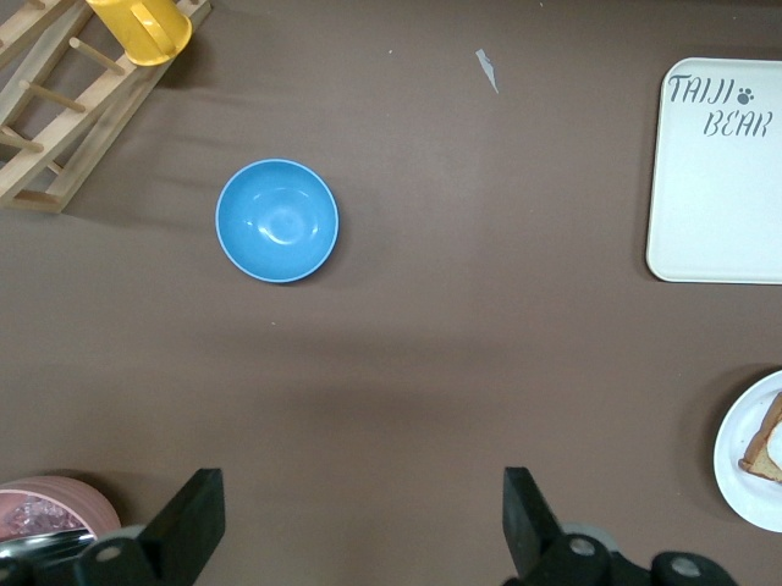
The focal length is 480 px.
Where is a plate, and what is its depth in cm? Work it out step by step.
Position in the image: (715, 225)
Endpoints: (713, 281), (719, 59)
Size in the image = √((719 - 713)² + (281 - 59)²) = 222 px
Actual size ≈ 26.5 cm
Distance = focal length · actual size / size in the image = 480 · 26.5 / 222 = 57.3 cm
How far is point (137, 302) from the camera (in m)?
0.573
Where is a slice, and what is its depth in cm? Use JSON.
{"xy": [761, 460], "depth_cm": 59.6}
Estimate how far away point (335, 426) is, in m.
0.599
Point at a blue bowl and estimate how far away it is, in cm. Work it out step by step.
Position in the image: (275, 216)
Endpoints: (233, 177), (320, 264)
Size in the image = √((320 - 233)² + (264 - 177)²) = 123 px
Actual size ≈ 13.4 cm
Distance = focal length · actual size / size in the image = 480 · 13.4 / 123 = 52.3 cm
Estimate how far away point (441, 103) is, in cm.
55.5
